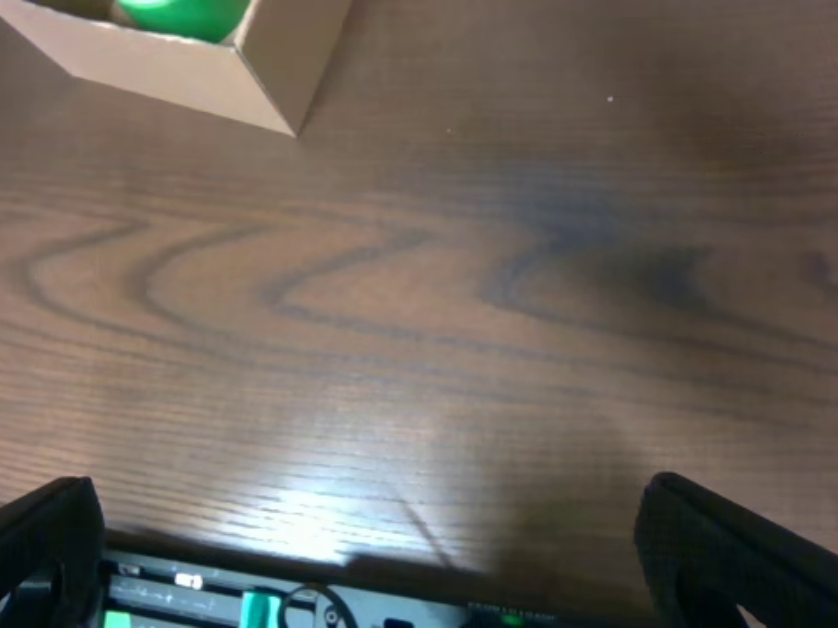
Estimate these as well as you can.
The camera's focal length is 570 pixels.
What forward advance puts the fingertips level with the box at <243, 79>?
around 25.9 centimeters
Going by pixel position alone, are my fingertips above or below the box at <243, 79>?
below
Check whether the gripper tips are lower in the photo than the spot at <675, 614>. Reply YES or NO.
NO
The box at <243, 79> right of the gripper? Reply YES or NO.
NO
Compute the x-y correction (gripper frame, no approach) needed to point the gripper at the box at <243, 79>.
left: 6.8 centimeters, then up: 5.9 centimeters
